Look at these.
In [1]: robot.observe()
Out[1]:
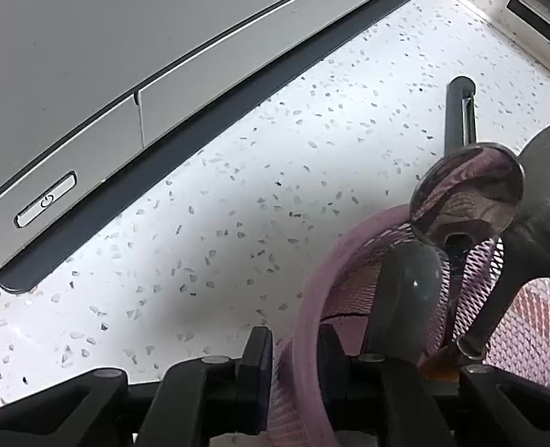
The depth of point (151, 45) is 165 millimeters.
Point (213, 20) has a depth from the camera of 183 millimeters.
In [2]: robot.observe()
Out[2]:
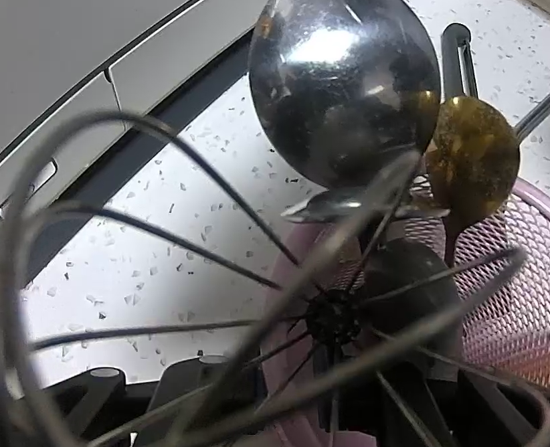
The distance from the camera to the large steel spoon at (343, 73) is 92 millimeters.
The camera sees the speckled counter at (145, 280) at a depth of 202 millimeters.
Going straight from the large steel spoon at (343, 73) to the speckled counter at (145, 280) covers 139 millimeters.
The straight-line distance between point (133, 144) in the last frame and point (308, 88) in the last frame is 149 millimeters.
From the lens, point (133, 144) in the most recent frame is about 225 millimeters away.
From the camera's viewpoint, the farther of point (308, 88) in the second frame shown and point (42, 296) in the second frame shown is point (42, 296) in the second frame shown.
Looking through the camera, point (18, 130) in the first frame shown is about 139 millimeters away.
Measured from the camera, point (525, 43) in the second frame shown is 287 millimeters away.
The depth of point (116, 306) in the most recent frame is 196 millimeters.
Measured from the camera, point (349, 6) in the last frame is 91 millimeters away.
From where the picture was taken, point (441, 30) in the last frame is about 283 millimeters away.
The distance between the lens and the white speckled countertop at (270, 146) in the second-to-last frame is 254 millimeters.
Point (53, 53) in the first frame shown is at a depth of 130 millimeters.
